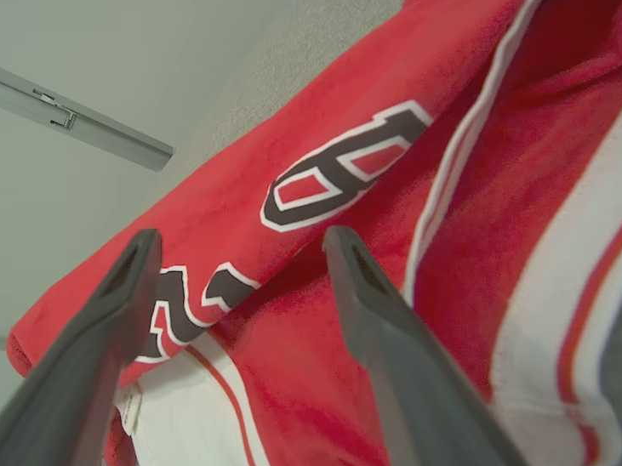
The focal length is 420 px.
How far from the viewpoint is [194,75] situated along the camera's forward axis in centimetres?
64.3

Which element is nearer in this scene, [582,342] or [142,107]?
[582,342]

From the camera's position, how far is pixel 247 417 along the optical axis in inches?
6.74

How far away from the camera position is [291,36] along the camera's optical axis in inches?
10.59

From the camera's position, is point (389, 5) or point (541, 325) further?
point (389, 5)

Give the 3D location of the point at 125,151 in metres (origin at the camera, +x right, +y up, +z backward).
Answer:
(-0.330, 0.145, -0.702)

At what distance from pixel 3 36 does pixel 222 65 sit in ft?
1.054

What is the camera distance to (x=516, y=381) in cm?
11.8

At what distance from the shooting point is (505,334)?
0.121m

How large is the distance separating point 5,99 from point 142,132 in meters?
0.228

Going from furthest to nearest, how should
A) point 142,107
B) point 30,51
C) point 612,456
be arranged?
1. point 142,107
2. point 30,51
3. point 612,456

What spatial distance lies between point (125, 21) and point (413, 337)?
2.046 ft

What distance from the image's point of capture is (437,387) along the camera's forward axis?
7.2cm

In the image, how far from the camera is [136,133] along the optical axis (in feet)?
2.311

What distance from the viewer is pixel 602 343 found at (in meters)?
0.112

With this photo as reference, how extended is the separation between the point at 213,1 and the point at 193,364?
20.72 inches

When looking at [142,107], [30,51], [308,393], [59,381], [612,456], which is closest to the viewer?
[59,381]

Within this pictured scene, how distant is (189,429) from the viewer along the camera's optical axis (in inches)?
7.72

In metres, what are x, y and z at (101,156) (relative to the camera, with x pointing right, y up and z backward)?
(-0.381, 0.139, -0.710)

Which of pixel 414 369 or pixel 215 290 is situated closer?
pixel 414 369

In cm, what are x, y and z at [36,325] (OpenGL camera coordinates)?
(-16.5, -5.7, -23.1)

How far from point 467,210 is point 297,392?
0.278ft
